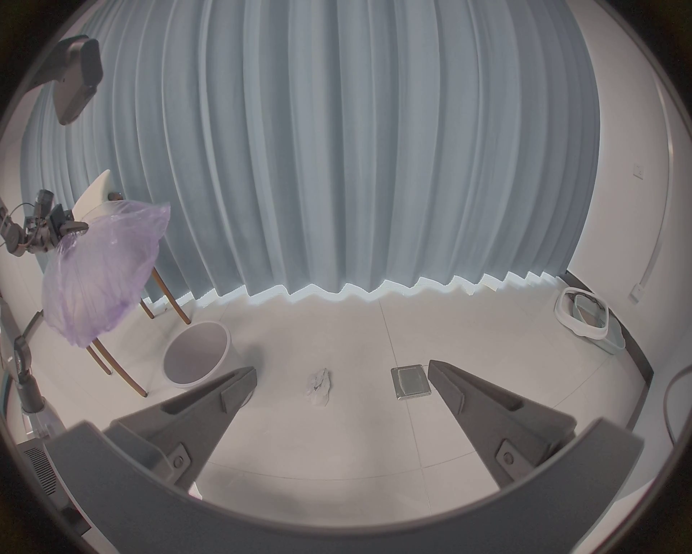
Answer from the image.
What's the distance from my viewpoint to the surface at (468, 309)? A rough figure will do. 80 cm
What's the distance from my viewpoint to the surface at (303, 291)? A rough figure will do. 97 cm
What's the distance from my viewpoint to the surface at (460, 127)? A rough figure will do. 49 cm
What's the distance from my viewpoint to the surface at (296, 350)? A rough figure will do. 68 cm
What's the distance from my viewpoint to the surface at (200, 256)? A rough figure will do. 83 cm
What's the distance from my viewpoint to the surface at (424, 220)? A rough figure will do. 71 cm
